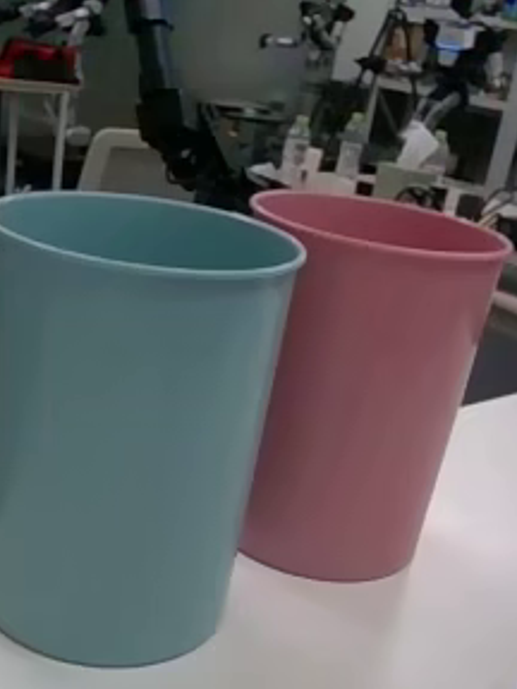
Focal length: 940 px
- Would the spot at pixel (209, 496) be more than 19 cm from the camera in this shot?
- Yes
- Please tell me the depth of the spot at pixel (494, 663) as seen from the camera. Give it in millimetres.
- ~551 mm
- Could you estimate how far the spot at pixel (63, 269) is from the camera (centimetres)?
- ~41.0 cm
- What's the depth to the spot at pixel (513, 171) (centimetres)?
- ~781.4 cm
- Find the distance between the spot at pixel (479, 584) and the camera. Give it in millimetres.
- ~638 mm
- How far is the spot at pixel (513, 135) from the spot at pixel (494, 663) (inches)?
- ~299.2 in
